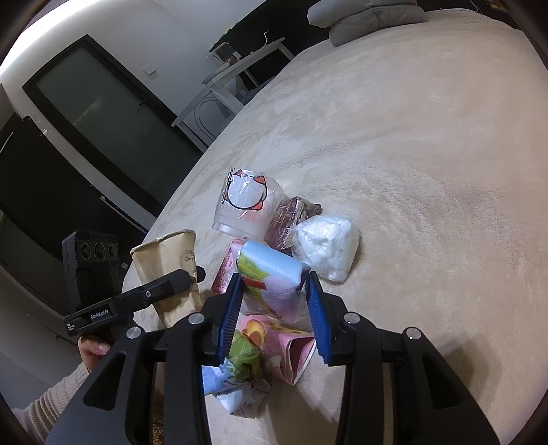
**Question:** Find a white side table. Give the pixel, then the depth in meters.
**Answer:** column 250, row 59, 1.036 m

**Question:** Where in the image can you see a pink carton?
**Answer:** column 285, row 344

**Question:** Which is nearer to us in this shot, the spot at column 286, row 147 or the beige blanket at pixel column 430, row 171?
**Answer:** the beige blanket at pixel column 430, row 171

